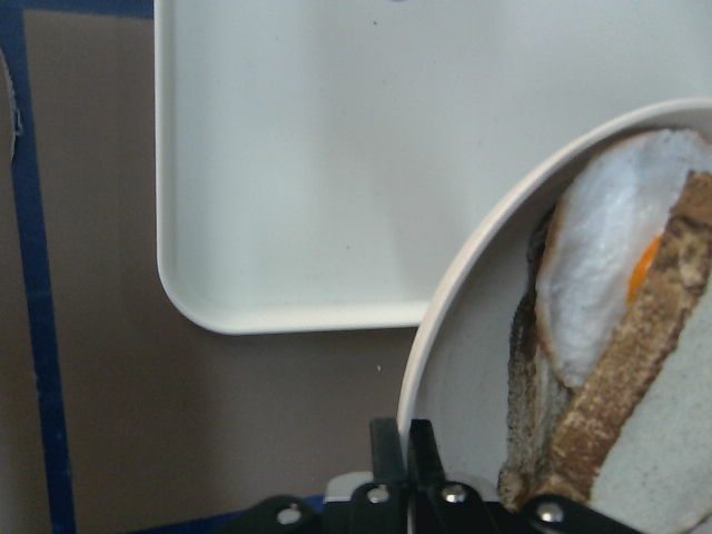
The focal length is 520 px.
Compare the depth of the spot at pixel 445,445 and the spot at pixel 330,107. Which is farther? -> the spot at pixel 330,107
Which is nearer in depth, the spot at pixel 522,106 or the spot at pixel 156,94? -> the spot at pixel 156,94
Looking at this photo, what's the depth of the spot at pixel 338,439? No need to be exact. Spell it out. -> eleven inches
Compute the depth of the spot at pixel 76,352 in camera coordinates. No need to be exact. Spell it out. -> nine inches
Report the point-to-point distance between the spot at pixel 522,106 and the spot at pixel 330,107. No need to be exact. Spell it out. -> four inches
